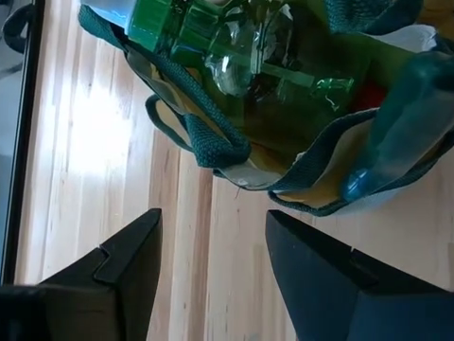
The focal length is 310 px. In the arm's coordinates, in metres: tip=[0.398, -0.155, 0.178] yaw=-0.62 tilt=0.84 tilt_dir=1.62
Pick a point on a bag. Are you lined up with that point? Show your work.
Bag: at (301, 178)
Spot straight below the gripper: (320, 244)
Offset right in the picture ≈ 0.024 m (as if seen from straight overhead; perspective puts the point's pixel left of the landing spot)
Offset up in the picture ≈ 0.022 m
Picture right, in the arm's axes = (cos(yaw), sin(yaw)) = (cos(-0.62), sin(-0.62)) = (0.814, -0.581)
Picture up, in the arm's axes = (-sin(yaw), cos(yaw)) = (0.581, 0.814)
Move = offset right × picture right + offset up × picture up = 0.024 × (0.814, -0.581) + 0.022 × (0.581, 0.814) = (0.032, 0.004) m
Target = tip + move = (0.398, -0.155) + (0.032, 0.004) = (0.430, -0.151) m
Distance to move = √(0.032² + 0.004²) = 0.032 m
Lined up (within 0.02 m)? 0.032 ≥ 0.02, so no
